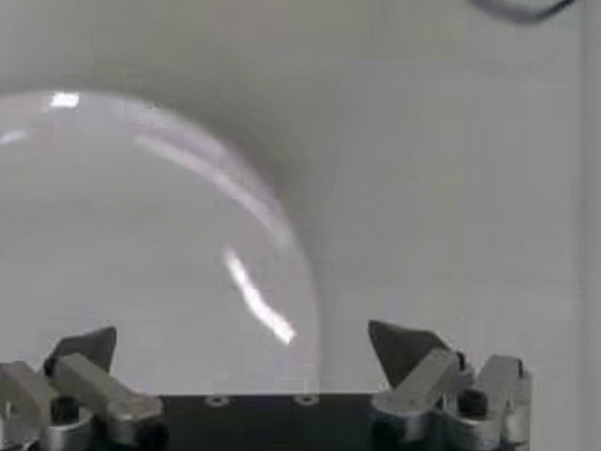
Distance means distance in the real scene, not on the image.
How long would a straight line from the spot at pixel 554,126 to the spot at pixel 113,155 be? Tell me briefly. Around 34.6cm, point to point.
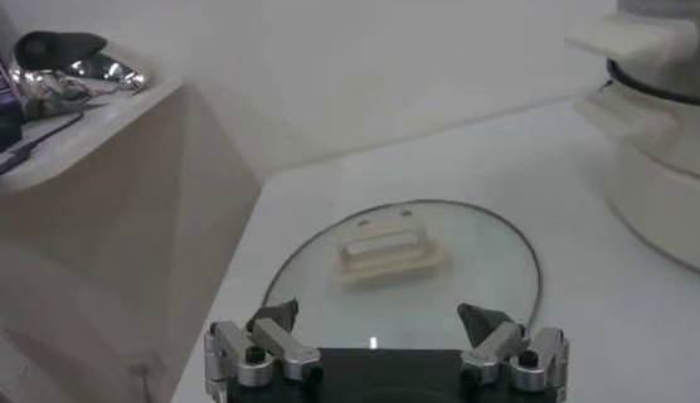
How long would a straight line from the spot at pixel 572,53 to the spot at pixel 591,98 be? Tell me briefly. Around 33.6cm, point to point.
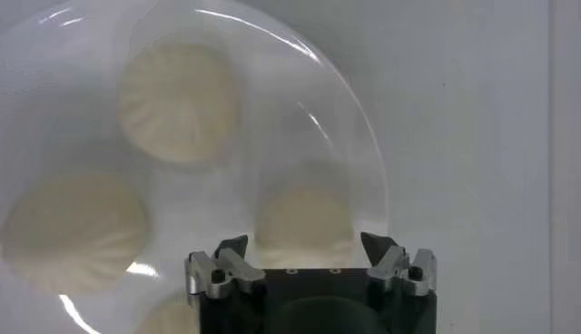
How long would a straight line from the spot at pixel 240,96 to the spot at pixel 457,240 be? Tell me briefly. Around 25.7cm, point to point.
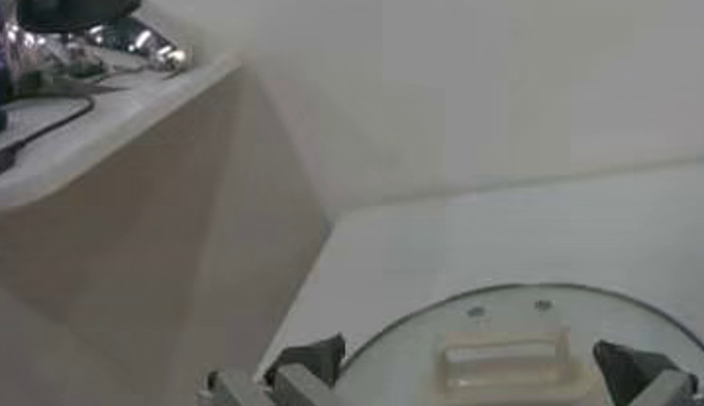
How long would a straight line from the spot at pixel 410,73 to the spot at pixel 671,324 be? Tell me briefly. Around 37.7cm, point to point.
